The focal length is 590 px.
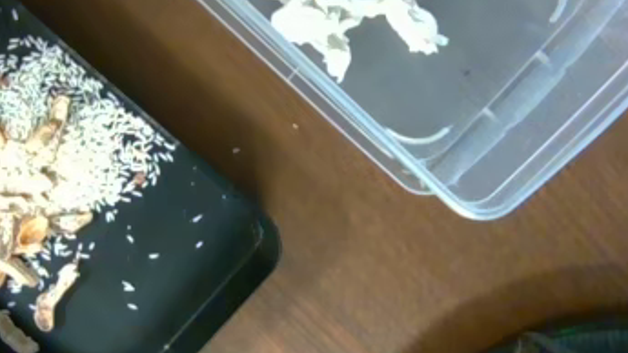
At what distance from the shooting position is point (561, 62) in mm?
380

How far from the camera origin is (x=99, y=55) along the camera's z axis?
1.154 ft

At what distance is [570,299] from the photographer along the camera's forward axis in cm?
40.6

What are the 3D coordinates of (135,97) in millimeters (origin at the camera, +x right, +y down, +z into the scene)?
(-112, -49, 357)

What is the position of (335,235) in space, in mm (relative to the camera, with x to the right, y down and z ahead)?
(12, 37, 382)

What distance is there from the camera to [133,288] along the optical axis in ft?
1.205

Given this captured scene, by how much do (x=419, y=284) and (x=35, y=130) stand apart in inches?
10.30

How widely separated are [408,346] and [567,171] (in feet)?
0.490

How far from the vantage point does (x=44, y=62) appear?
345 mm

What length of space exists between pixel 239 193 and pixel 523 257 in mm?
187

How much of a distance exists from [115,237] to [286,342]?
0.129 m

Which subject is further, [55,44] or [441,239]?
[441,239]

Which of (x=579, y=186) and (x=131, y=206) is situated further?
(x=579, y=186)

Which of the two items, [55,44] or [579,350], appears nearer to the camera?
[55,44]

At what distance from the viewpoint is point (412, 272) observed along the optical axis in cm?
39.1

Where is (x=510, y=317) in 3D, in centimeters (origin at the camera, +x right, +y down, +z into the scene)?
(12.4, 9.0, 40.2)

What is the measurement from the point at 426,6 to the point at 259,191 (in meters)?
0.153

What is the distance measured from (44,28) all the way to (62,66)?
0.087 feet

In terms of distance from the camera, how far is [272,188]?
37.4 centimetres

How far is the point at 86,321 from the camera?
1.199ft

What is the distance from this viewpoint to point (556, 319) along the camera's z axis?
40.6 centimetres
